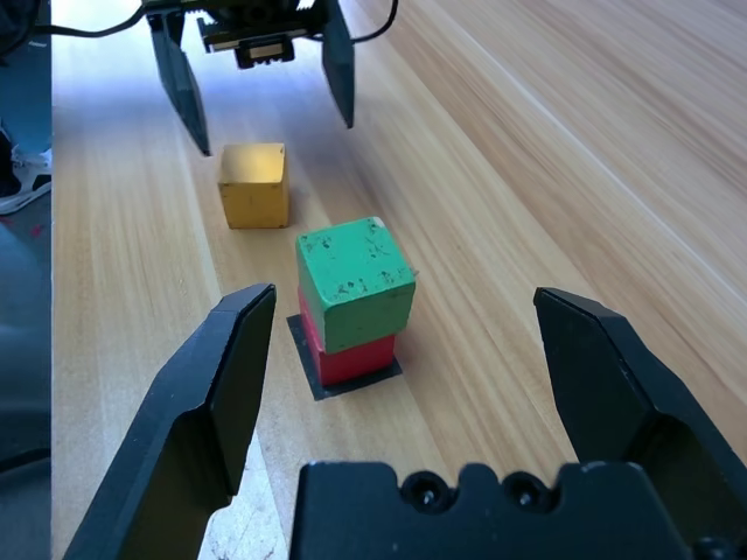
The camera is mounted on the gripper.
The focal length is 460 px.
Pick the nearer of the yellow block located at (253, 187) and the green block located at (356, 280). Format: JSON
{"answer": "green block"}
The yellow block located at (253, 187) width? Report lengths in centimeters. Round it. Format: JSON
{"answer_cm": 4}
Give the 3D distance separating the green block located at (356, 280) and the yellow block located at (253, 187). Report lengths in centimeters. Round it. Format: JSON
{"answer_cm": 12}
